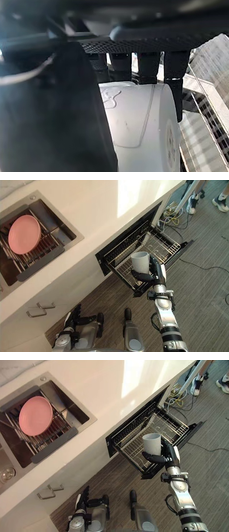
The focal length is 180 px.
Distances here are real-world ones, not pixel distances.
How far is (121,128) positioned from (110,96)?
20 millimetres

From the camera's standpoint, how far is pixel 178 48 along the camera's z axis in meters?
0.091

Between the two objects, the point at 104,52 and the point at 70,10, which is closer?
the point at 70,10

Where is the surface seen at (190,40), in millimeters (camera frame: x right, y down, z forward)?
(35, -20, 82)

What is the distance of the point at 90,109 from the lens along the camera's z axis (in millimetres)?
61

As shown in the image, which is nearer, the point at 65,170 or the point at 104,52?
the point at 65,170

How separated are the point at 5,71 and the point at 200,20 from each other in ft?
0.190

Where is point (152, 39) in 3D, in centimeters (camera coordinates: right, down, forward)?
(1.7, -2.0, 8.1)

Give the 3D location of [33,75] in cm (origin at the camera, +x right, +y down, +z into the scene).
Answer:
(-2.2, -0.3, 5.3)

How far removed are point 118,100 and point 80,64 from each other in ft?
0.140

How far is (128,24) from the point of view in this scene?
2.28 inches

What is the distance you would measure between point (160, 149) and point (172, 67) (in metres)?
0.067

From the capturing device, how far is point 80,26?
0.199ft

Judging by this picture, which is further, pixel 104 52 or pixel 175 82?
pixel 175 82

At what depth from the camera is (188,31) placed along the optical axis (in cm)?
6.1

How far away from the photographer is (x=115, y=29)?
2.41 inches

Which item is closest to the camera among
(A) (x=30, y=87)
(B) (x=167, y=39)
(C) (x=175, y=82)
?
(A) (x=30, y=87)

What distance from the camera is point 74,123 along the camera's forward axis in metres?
0.057

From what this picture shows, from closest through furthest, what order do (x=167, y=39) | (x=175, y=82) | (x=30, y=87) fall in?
(x=30, y=87) < (x=167, y=39) < (x=175, y=82)

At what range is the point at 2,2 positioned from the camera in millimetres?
54

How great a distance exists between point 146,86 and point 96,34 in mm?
52

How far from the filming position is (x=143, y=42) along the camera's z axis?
0.277 ft

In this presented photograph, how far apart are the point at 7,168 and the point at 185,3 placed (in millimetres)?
69
